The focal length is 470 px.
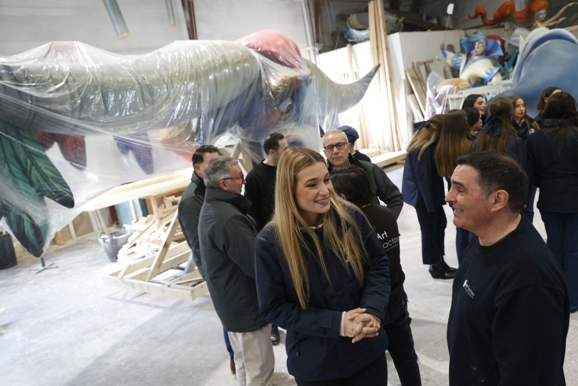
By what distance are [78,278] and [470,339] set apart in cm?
542

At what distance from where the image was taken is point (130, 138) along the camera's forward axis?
340 cm

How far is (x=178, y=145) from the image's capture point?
12.4 ft

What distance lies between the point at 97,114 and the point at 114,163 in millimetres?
357

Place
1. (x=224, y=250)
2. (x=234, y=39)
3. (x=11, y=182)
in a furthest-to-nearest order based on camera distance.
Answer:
1. (x=234, y=39)
2. (x=11, y=182)
3. (x=224, y=250)

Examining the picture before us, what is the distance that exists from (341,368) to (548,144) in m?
2.31

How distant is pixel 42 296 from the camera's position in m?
5.25

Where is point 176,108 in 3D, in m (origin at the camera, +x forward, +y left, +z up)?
(3.63, 0.88, 0.65)

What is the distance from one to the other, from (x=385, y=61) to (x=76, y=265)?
767 centimetres

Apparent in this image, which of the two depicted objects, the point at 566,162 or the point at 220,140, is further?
the point at 220,140

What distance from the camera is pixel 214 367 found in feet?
10.9

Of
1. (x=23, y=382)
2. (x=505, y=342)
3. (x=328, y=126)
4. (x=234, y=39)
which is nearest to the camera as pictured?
(x=505, y=342)

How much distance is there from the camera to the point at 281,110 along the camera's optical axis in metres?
4.59

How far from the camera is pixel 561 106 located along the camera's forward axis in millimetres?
3002

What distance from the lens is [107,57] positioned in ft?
11.3

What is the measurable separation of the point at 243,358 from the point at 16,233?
157 cm

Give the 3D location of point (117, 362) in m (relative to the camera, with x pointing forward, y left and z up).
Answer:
(3.57, 1.31, -1.30)

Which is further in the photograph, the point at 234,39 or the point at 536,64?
the point at 234,39

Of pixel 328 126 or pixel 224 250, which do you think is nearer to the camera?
pixel 224 250

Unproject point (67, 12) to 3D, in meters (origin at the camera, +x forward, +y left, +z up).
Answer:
(7.21, 3.43, 2.79)

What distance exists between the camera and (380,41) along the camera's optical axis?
34.7 ft

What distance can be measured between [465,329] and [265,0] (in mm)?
10102

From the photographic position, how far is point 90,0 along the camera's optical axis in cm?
747
